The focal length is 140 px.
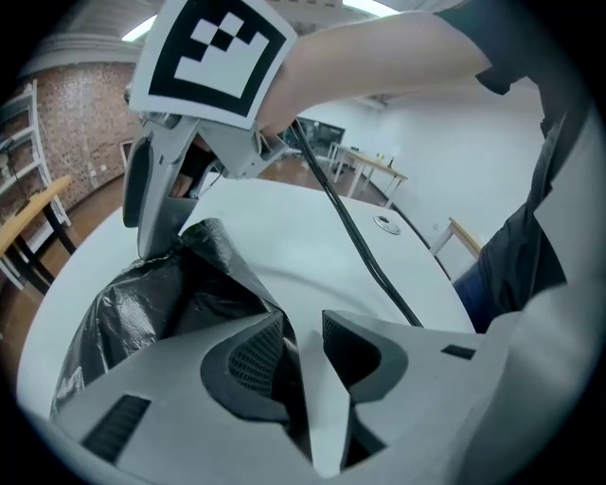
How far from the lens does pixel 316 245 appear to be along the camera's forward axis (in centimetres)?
18.4

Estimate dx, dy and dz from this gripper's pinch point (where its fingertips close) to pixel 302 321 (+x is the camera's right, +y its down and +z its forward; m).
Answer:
(-0.006, 0.018, 0.003)

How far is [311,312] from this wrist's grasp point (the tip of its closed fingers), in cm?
1.7

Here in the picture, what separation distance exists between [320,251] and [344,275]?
42 millimetres

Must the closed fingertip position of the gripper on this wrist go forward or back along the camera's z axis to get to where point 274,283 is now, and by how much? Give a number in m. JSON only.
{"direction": "forward", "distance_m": 0.024}

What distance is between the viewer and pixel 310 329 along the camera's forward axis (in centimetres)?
10.9

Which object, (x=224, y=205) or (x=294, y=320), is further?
(x=224, y=205)

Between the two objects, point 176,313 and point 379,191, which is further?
point 379,191

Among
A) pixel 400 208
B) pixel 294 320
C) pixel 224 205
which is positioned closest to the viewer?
pixel 294 320

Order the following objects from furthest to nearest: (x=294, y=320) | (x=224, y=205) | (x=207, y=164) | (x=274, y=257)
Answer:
(x=224, y=205) > (x=274, y=257) > (x=294, y=320) > (x=207, y=164)

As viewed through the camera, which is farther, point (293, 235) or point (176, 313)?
point (293, 235)

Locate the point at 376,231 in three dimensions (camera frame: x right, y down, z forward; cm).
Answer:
(13.9, -1.4, 24.3)

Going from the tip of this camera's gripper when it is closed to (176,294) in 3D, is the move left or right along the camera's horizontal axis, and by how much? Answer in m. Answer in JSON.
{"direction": "left", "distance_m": 0.116}

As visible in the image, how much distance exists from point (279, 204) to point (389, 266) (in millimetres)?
199

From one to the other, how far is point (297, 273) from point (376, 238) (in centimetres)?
15.9

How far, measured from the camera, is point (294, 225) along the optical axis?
205mm

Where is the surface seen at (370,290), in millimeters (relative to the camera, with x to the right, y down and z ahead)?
(81, 59, 149)

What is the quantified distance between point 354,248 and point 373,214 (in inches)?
5.67

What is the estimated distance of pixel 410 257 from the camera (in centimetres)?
21.0

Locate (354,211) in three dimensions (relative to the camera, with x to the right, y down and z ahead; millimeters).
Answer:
(112, -56, 280)

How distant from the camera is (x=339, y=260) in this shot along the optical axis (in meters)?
0.174

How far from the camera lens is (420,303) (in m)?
0.144

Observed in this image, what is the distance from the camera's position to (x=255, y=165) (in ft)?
0.412

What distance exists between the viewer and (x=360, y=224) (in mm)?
248

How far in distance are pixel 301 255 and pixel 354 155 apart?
7.386 ft

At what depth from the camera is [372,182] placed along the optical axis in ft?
11.481

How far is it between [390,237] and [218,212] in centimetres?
29.4
